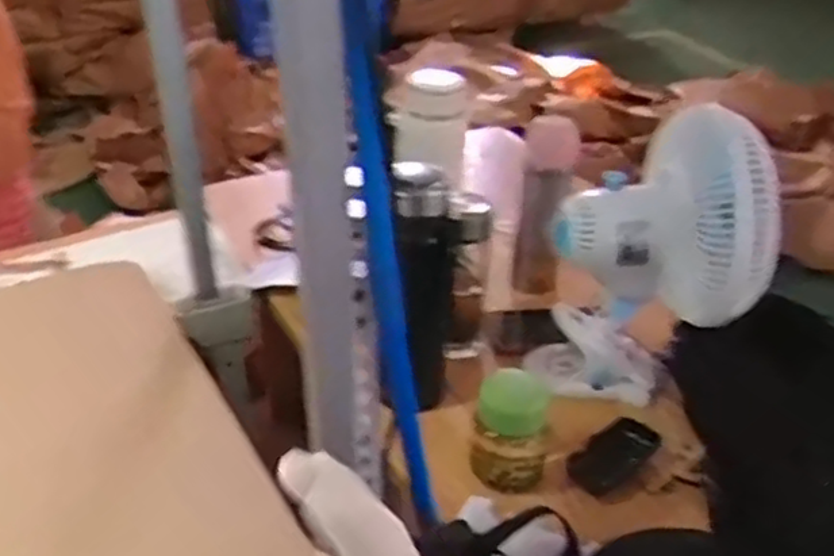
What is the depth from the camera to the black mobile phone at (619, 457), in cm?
86.8
